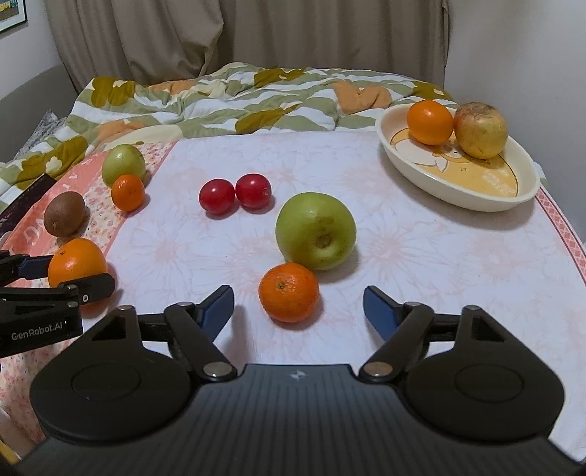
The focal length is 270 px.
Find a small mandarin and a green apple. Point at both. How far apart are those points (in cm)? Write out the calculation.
Small mandarin: at (289, 291), depth ≈ 14.5 cm
Green apple: at (316, 230), depth ≈ 16.0 cm
Difference in the image plane ≈ 3.6 cm
Depth difference = 16.0 − 14.5 = 1.5 cm
Straight-line distance = √(difference in the image plane² + depth difference²) = √(3.6² + 1.5²) = 3.9 cm
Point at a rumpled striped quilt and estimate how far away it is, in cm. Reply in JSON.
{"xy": [234, 103], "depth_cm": 86.7}
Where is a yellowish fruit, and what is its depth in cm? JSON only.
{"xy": [481, 130], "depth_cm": 23.2}
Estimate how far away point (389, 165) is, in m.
0.270
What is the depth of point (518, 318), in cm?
14.2
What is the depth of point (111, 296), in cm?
17.6
